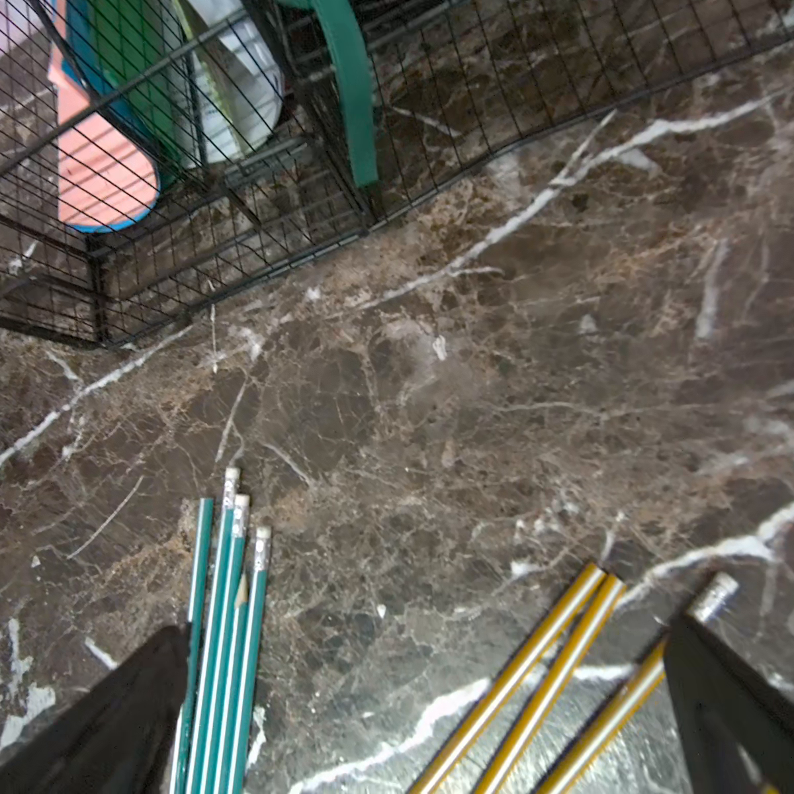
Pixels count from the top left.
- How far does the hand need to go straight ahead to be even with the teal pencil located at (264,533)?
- 112 millimeters ahead.
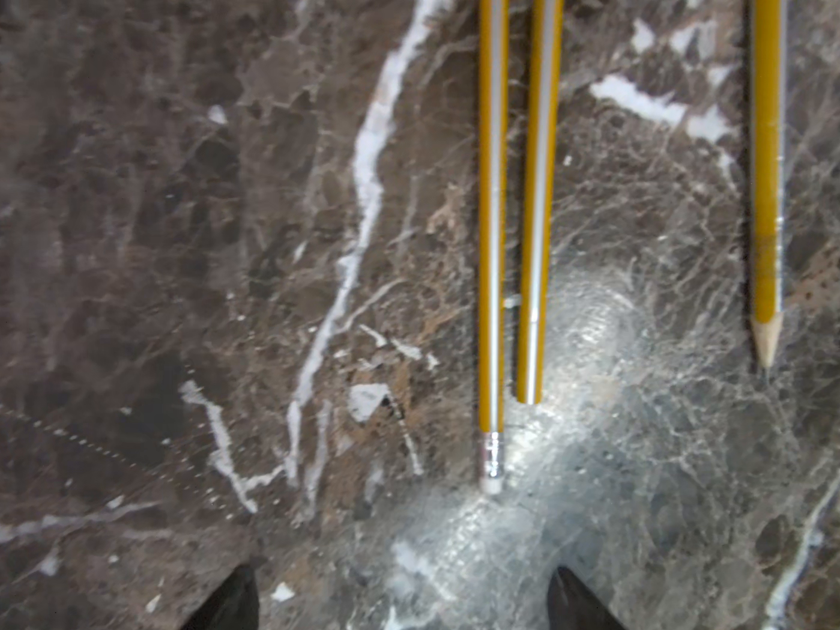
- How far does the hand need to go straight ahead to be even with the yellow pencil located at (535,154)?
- 63 millimeters ahead.
